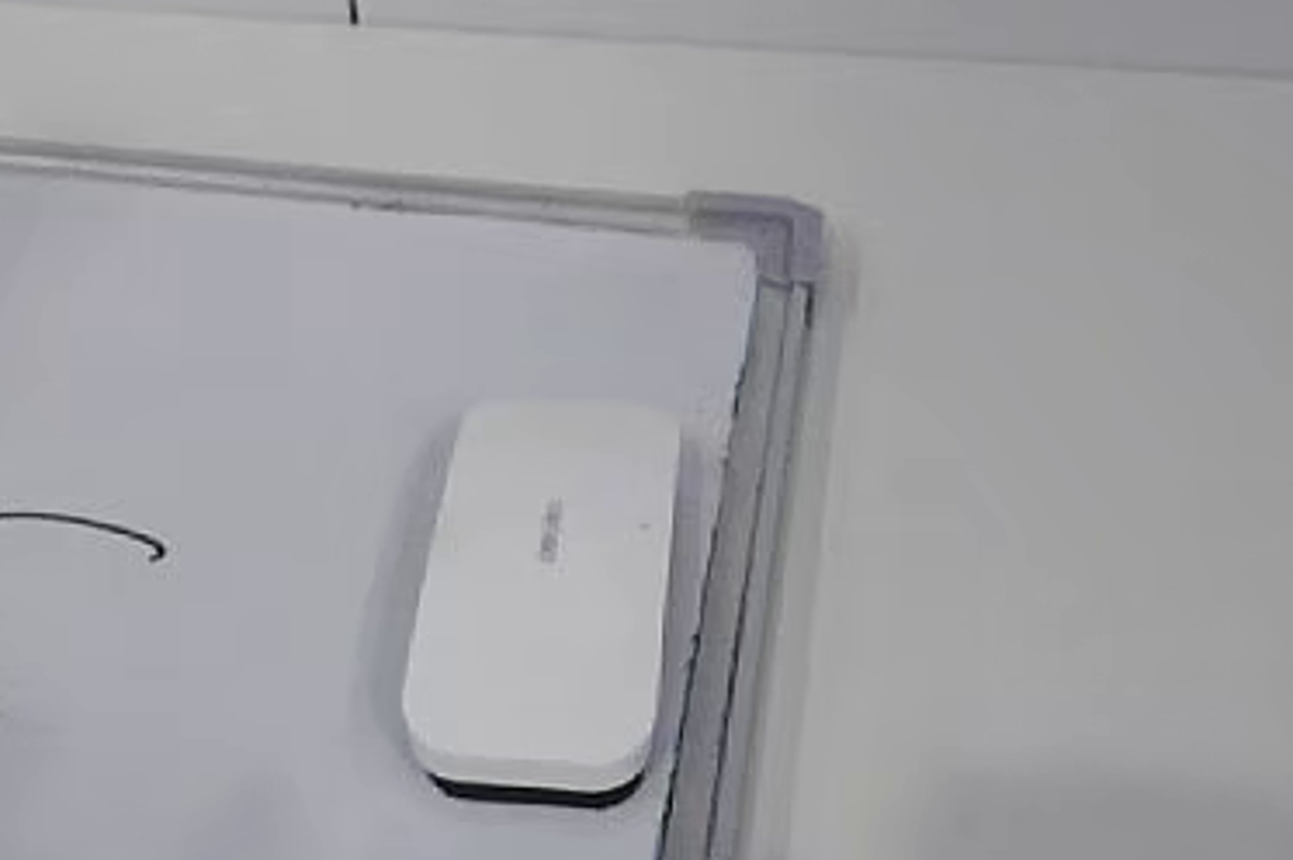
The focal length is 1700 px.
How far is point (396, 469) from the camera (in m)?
0.503
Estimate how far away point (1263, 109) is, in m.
0.625
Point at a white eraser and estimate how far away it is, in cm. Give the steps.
Position in the image: (539, 632)
Edge pixels: (423, 590), (664, 610)
Span in the image = √((664 − 423)² + (610 − 590)²) = 242 px
True span ≈ 6.1 cm
Depth = focal length × true span / span in the image = 1700 × 6.1 / 242 = 42.9 cm
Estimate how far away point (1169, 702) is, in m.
0.439
